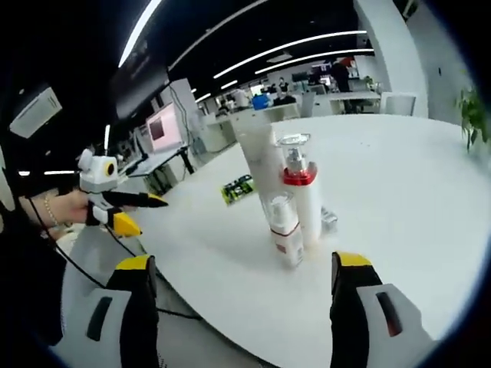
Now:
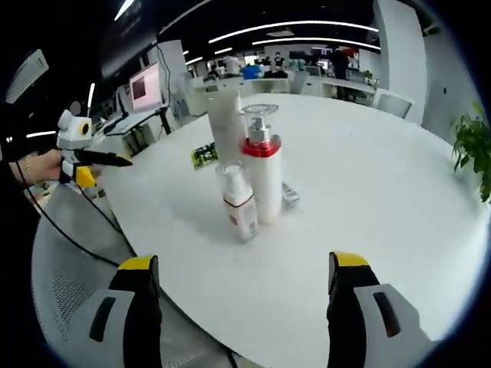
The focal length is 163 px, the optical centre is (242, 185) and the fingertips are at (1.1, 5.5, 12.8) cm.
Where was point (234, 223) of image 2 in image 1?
[282, 251]
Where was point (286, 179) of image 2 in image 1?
[323, 202]
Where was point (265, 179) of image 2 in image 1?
[306, 205]
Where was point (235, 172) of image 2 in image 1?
[283, 202]
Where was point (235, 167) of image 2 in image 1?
[281, 198]
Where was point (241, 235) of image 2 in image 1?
[289, 262]
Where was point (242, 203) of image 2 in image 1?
[290, 231]
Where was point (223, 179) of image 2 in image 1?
[270, 211]
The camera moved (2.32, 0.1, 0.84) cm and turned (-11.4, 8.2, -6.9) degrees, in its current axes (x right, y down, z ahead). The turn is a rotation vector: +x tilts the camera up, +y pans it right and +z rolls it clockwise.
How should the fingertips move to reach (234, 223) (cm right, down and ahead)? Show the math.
Same point in image 1: (282, 251)
Lens distortion: too large to triangulate
Depth by eye ~ 20.2 cm
Right of the camera = (x - centre x) * depth / focal length = (234 - 242) * 20.2 / 163 = -1.0 cm
Down from the camera = (y - centre y) * depth / focal length = (223 - 185) * 20.2 / 163 = 4.7 cm
Offset = (right, down, depth) - fingertips = (-1.0, 4.7, 20.2) - (1.1, 5.5, 12.8) = (-2.1, -0.8, 7.4) cm
Between the fingers? no
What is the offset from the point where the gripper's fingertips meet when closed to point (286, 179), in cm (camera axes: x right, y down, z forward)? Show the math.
Same point in image 1: (323, 202)
Lens distortion: small
Without the rotation = (323, 202) rotated by (11.4, -8.2, 6.9) degrees = (295, 177)
Parallax in x = 295 - 286 = 9 px, too small to triangulate
Depth by eye ~ 31.5 cm
Right of the camera ~ 8.8 cm
Down from the camera ~ -1.2 cm
Offset = (right, down, depth) - fingertips = (8.8, -1.2, 31.5) - (1.1, 5.5, 12.8) = (7.7, -6.7, 18.7) cm
Between the fingers? no
